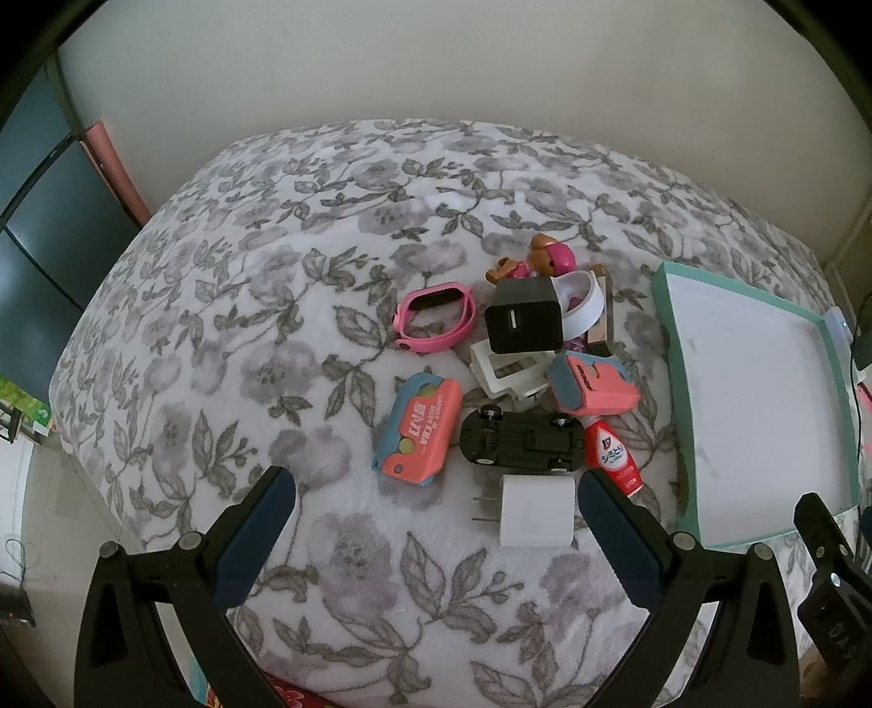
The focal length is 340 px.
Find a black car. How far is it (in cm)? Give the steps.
Position in the image: (522, 441)
Edges: (519, 469), (526, 412)
Apparent span = sqrt((526 - 519)**2 + (469 - 412)**2) = 57 px
Real span ~ 3.4 cm
Depth = focal length * real span / apparent span = 340 * 3.4 / 57 = 20.3 cm
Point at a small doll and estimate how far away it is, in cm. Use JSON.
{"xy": [552, 259], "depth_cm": 23.7}
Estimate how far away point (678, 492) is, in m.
0.181
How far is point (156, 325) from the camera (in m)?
0.302
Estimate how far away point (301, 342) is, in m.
0.263
